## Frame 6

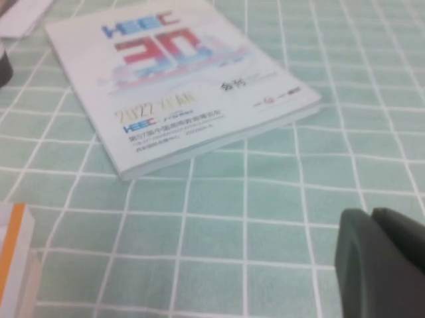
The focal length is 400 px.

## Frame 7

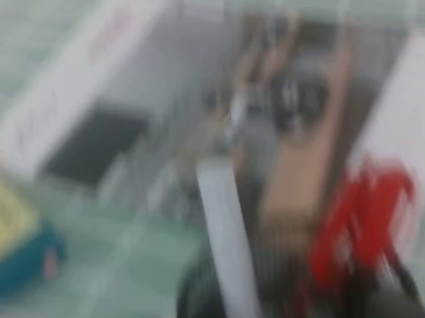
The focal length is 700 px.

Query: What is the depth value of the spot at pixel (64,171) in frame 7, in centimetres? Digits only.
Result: 46.8
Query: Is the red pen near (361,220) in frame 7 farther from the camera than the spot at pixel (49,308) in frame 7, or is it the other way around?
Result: spot at pixel (49,308) in frame 7
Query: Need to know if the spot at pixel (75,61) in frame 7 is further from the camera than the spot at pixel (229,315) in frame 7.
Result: Yes.
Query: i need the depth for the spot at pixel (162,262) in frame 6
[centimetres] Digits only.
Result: 28.3
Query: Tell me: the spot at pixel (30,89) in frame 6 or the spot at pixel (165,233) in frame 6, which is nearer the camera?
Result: spot at pixel (165,233) in frame 6
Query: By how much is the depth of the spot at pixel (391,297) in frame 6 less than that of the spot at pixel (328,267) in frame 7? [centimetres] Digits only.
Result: 23.3
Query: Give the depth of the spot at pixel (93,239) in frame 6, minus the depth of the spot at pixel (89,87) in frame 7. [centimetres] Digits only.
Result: -22.7
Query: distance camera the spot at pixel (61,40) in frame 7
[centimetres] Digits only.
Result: 56.9
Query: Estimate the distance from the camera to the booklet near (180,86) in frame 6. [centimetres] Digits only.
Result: 42.0
